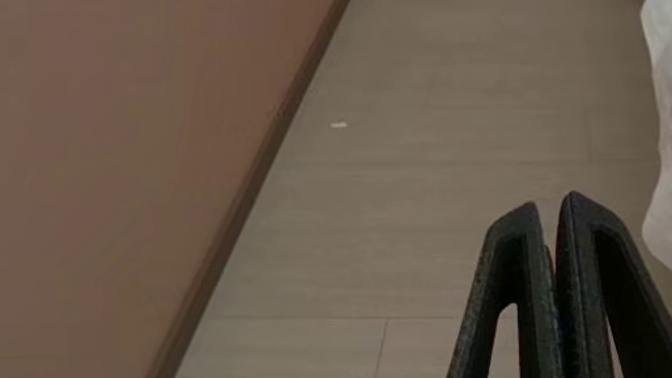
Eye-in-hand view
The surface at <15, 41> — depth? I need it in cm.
89.1 centimetres
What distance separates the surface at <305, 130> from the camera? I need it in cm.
167.5 centimetres
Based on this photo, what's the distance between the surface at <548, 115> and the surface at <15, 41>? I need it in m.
0.993 metres
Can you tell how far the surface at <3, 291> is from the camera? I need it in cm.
84.6 centimetres
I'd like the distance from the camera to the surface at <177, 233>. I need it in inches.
47.5 inches
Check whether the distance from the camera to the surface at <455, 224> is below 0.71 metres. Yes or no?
No
